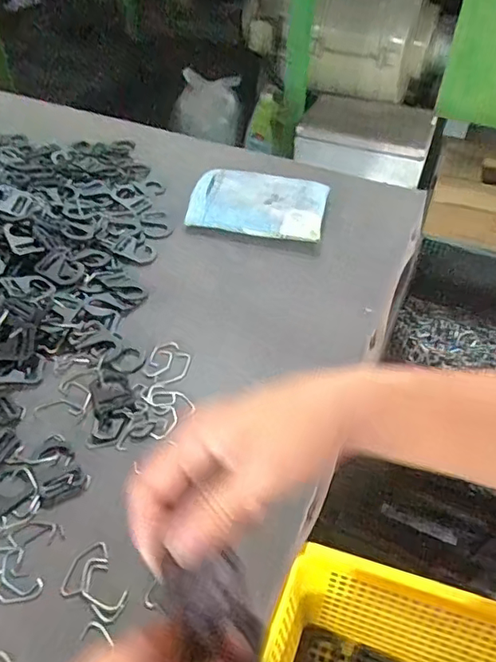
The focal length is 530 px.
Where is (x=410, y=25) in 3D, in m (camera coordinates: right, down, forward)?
(0.520, -0.979, 1.729)

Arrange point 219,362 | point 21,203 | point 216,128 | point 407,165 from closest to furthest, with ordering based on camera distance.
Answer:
1. point 219,362
2. point 21,203
3. point 407,165
4. point 216,128

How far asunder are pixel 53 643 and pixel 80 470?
121 millimetres

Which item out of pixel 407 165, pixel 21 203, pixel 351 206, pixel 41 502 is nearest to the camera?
pixel 41 502

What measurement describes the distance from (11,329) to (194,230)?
254 mm

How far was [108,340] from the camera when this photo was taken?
1.670 ft

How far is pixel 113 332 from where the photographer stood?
520mm

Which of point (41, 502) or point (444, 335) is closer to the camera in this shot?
point (41, 502)

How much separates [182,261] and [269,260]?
101mm

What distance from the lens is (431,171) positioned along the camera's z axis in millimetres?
1747

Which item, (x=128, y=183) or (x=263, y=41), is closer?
(x=128, y=183)

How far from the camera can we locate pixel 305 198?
66.1 cm

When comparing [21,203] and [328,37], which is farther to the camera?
[328,37]

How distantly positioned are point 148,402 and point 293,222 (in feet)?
0.947

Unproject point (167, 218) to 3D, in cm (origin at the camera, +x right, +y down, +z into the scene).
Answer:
(-10.0, -14.0, 66.5)

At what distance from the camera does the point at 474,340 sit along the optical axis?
71.4 cm

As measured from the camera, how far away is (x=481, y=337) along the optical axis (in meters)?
0.727

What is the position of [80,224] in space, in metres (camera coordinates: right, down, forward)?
(-0.196, -0.125, 0.632)

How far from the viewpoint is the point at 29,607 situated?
0.345 m

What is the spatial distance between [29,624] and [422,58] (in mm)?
2024

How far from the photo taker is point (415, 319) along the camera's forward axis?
2.366 ft

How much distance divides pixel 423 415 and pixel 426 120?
6.873 feet

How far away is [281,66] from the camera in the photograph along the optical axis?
1.778 meters
